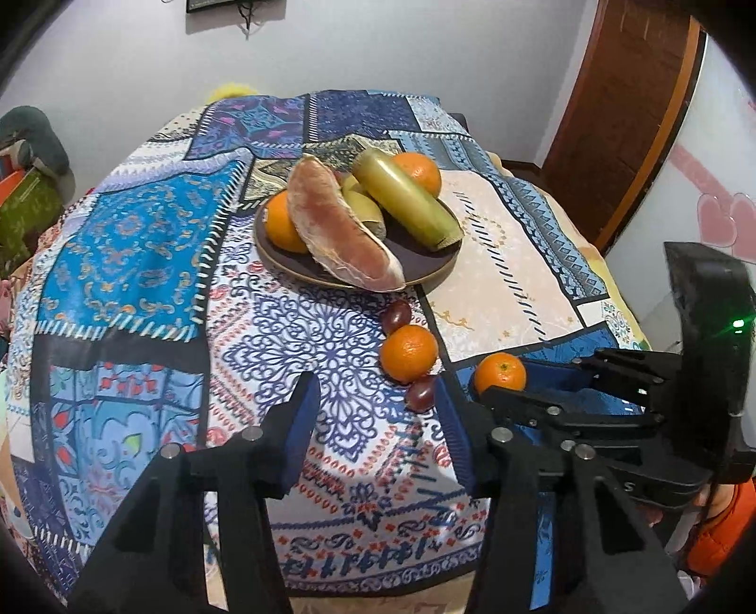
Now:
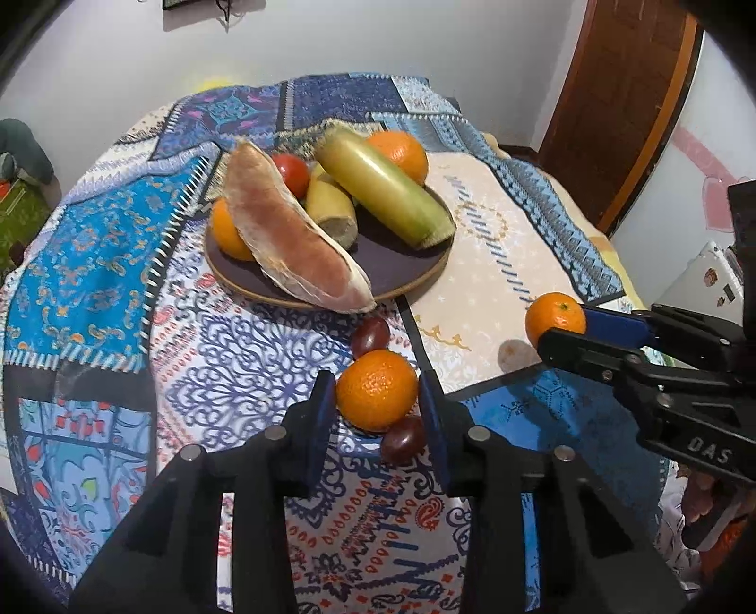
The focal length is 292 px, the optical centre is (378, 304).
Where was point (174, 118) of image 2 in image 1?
[206, 122]
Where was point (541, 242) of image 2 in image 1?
[534, 249]
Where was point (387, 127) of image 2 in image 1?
[403, 144]
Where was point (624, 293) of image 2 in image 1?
[608, 296]
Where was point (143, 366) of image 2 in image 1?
[195, 335]
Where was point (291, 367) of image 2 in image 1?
[332, 337]
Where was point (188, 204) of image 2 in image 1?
[230, 202]
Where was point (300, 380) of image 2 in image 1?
[340, 347]
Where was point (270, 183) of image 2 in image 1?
[329, 189]
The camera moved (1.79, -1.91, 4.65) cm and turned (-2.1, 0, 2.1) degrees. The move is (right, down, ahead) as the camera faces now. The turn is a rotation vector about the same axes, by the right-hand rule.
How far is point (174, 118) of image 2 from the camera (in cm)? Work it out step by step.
In image 1: (206, 122)
Lens distortion: too large to triangulate
Estimated depth ~ 30.3 cm
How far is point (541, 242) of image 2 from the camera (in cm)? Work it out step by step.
In image 1: (534, 249)
Lens distortion: too large to triangulate
Estimated depth ~ 25.1 cm
